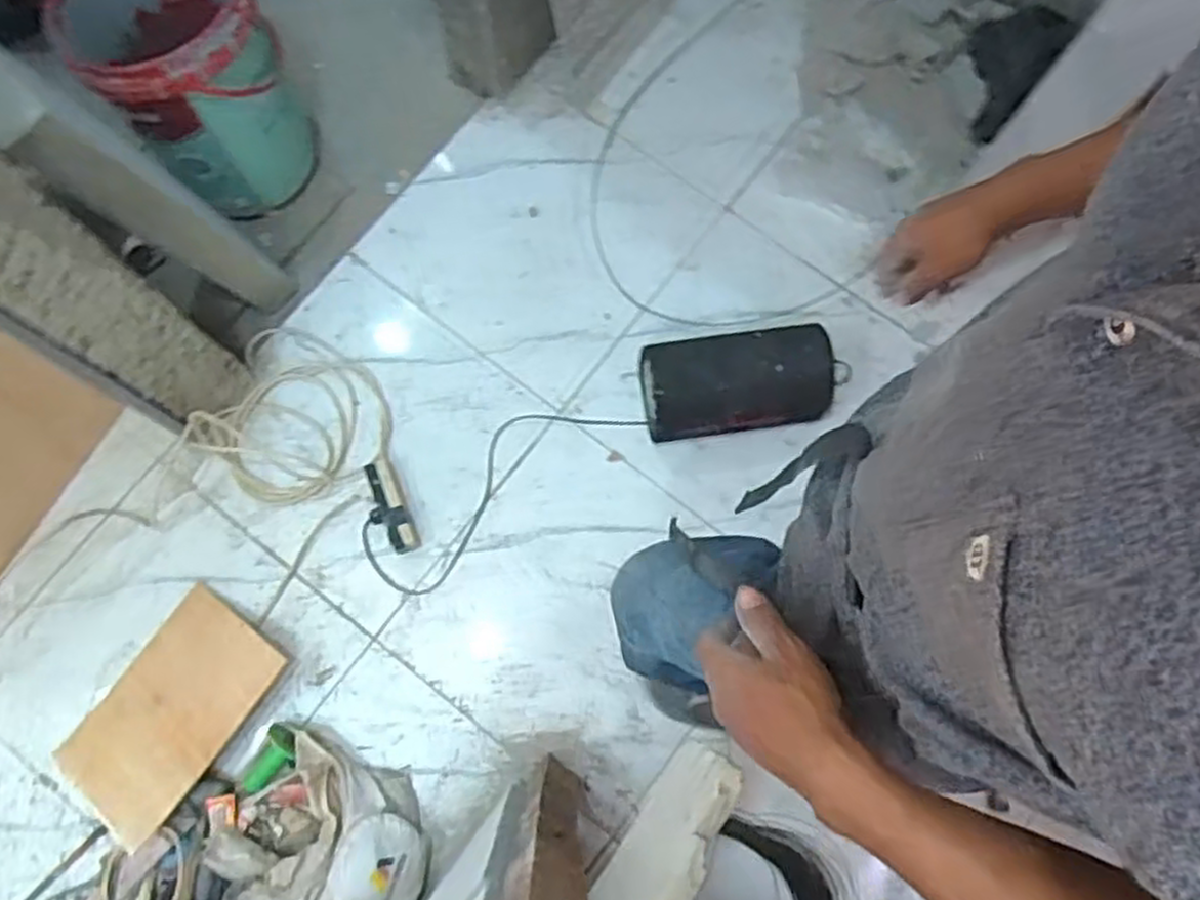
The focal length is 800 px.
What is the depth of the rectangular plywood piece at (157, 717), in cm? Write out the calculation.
Edges: (249, 621), (91, 809)
Physical size ≈ 38.4 cm
Size in the image = √((249 − 91)² + (809 − 621)²) = 246 px
Depth = focal length × physical size / size in the image = 800 × 38.4 / 246 = 124.9 cm
